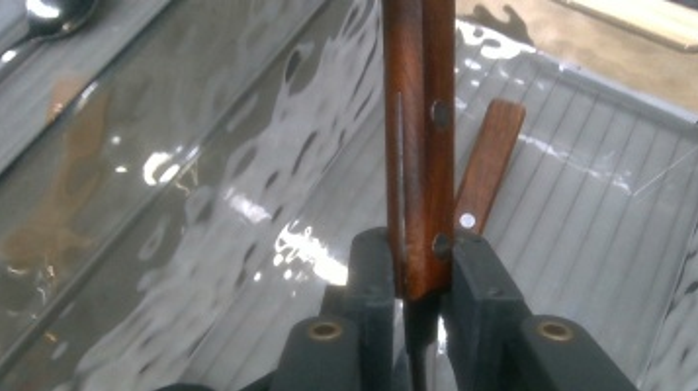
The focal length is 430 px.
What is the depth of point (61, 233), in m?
0.123
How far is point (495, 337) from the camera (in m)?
0.073
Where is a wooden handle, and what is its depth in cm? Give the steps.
Location: (499, 133)
Edges: (469, 159), (504, 171)
Apparent size = √((504 - 469)² + (171 - 159)²) = 37 px
Actual size ≈ 1.5 cm
Depth = focal length · actual size / apparent size = 430 · 1.5 / 37 = 17.4 cm
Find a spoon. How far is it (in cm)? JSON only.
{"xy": [69, 18], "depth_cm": 20.7}
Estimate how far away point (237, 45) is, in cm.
15.5
